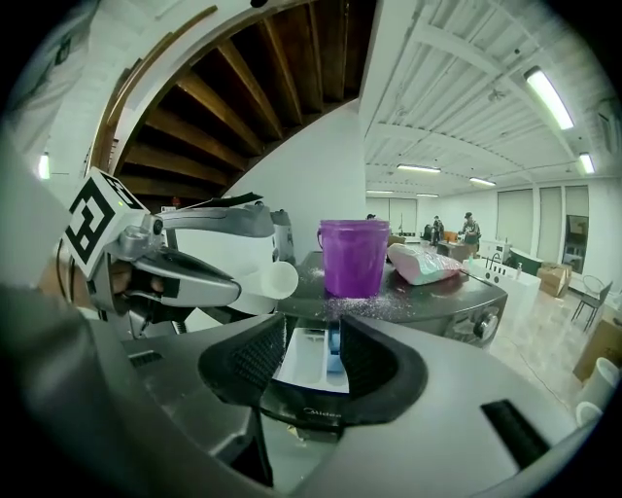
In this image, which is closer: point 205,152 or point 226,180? Point 205,152.
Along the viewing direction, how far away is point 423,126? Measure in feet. 5.6 feet.
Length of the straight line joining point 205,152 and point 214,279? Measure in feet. 4.6 feet.
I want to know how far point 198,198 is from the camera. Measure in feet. 4.6 feet.
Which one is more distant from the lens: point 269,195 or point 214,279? Point 269,195.
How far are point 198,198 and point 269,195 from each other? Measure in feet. 2.7 feet.
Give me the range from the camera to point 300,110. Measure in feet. 4.1 feet.
